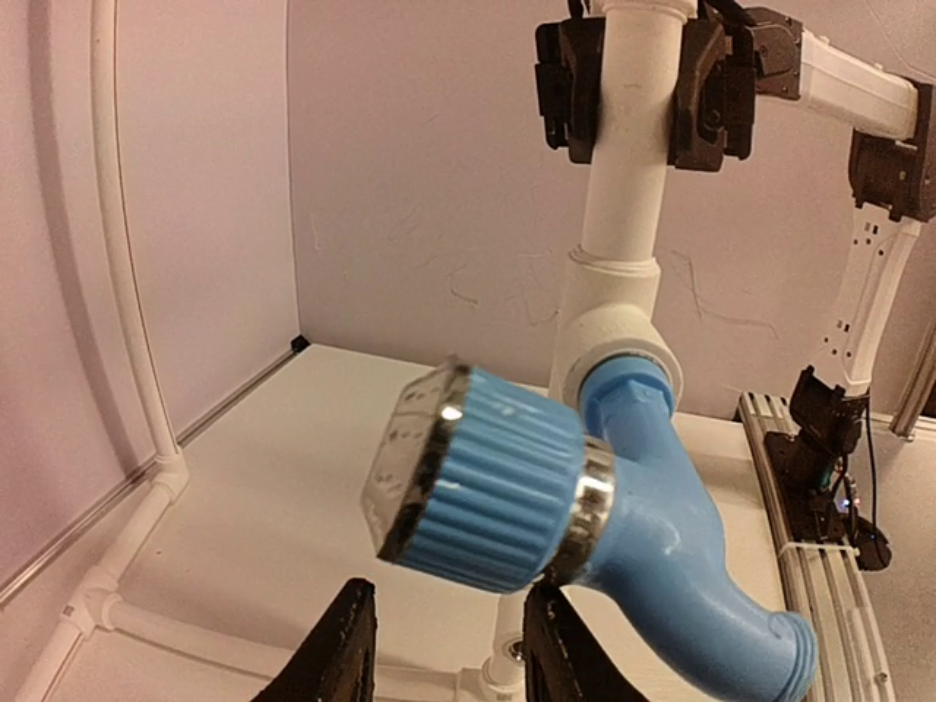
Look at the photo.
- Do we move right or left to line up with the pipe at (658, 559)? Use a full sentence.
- To center on the pipe at (658, 559), the arm must translate right.
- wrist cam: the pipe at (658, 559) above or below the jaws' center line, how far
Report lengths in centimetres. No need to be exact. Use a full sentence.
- In the wrist view, the vertical jog that puts the tool tip in line with the pipe at (658, 559) is 1 cm up.
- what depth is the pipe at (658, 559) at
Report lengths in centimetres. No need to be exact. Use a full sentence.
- The photo places the pipe at (658, 559) at a depth of 9 cm.
